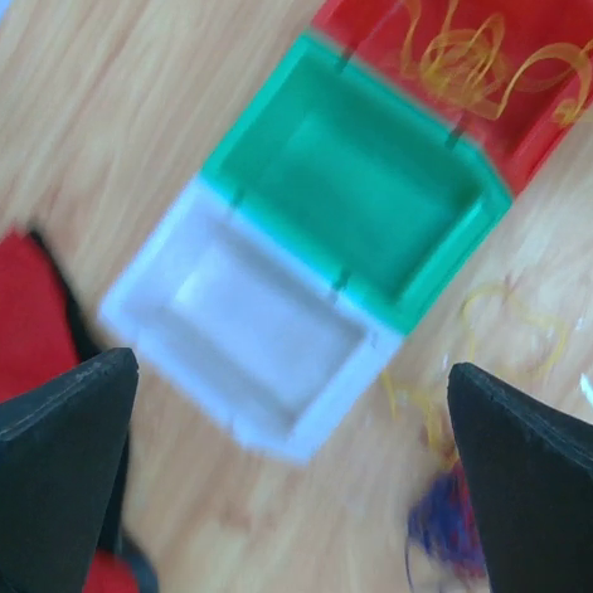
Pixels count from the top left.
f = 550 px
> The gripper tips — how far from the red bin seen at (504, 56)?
14.2 in
